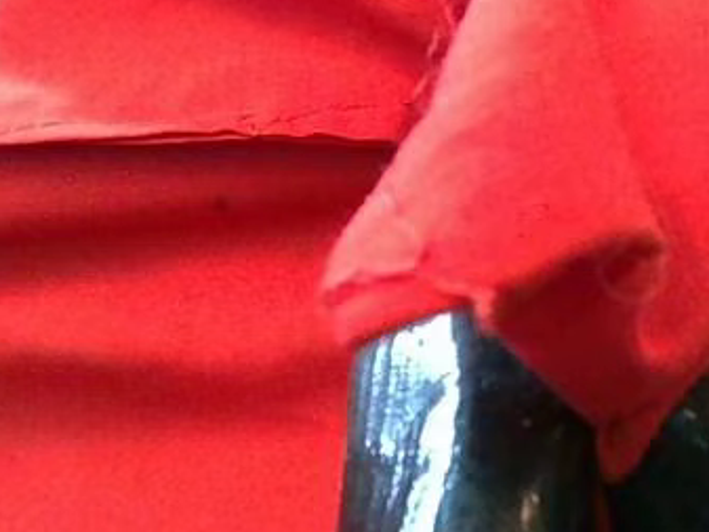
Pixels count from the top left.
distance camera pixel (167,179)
10.1 cm
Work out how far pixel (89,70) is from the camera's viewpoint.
10.0 cm
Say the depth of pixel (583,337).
6.8 cm
